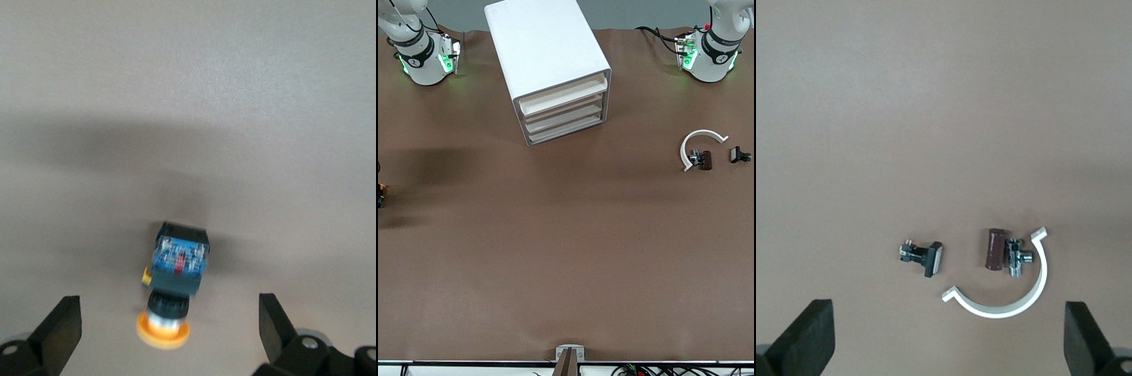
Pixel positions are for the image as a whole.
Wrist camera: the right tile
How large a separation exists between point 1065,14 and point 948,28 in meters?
0.17

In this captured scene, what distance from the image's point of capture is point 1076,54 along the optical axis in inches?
22.16

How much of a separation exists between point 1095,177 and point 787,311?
21.91 inches

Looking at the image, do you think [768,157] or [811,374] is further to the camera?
[768,157]

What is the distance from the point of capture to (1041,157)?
1.957ft

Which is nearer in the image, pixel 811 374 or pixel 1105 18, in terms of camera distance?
pixel 811 374

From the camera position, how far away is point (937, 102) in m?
0.60

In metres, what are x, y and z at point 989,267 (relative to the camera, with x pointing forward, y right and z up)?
(0.613, 0.073, -0.124)

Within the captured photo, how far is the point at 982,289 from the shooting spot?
646 millimetres

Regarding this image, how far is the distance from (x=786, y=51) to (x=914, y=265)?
38.8 cm

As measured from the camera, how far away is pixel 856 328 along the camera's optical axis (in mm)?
683

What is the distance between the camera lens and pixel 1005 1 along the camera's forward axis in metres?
0.56

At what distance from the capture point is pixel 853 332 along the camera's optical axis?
685mm

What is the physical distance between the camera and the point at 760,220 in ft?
2.18

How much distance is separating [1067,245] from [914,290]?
0.26 m

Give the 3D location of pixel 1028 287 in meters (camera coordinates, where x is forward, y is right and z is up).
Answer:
(0.637, 0.139, -0.163)

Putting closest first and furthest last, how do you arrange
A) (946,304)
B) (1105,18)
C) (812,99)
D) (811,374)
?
1. (811,374)
2. (1105,18)
3. (812,99)
4. (946,304)
